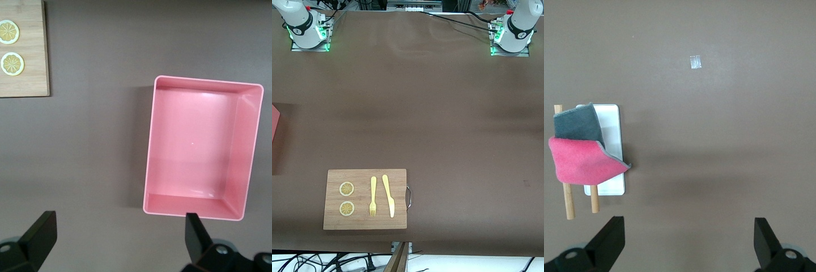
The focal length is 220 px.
Question: Can you confirm the cloth at (x=580, y=158) lies to the right of the end effector?
Answer: No

Question: What is the depth gap between the gripper fingertips and the cloth at (x=580, y=158), along the approach direction only (inches)? Roughly is fine.
Answer: 11

